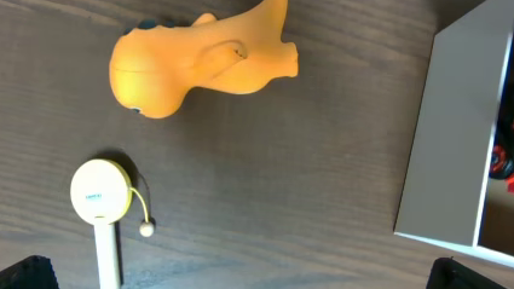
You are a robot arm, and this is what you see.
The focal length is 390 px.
1. Robot: what's my move to the orange toy in my own frame, on all axes? Roughly is fine.
Left by 0 in, then up by 0 in, then forward by 7 in
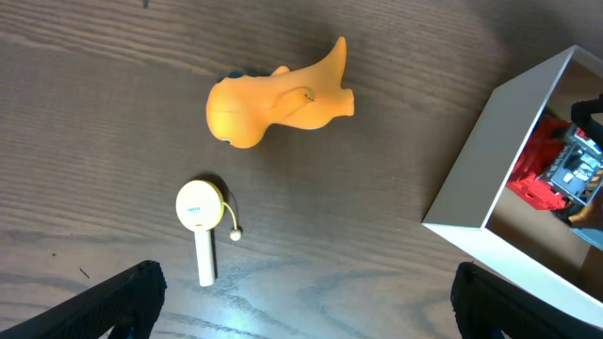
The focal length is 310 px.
2. Robot: what's my move to the orange toy in my own frame, on all axes? Roughly is fine.
Left by 0 in, then up by 0 in, then forward by 7 in
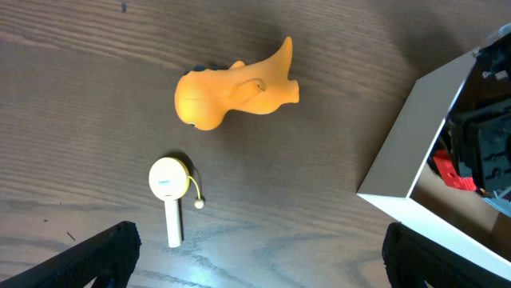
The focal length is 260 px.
3. Robot: what's my move to the orange toy in my own frame, on all axes? Roughly is fine.
Left by 0 in, then up by 0 in, then forward by 7 in
